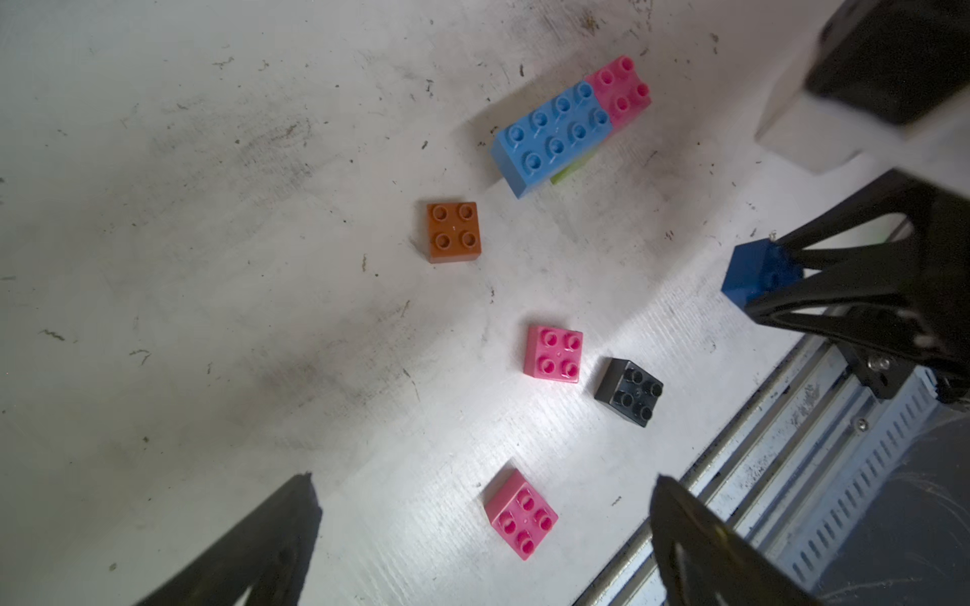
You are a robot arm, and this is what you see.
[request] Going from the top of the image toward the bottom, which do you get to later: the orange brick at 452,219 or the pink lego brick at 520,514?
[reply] the pink lego brick
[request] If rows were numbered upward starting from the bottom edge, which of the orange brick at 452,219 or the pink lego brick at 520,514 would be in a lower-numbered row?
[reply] the pink lego brick
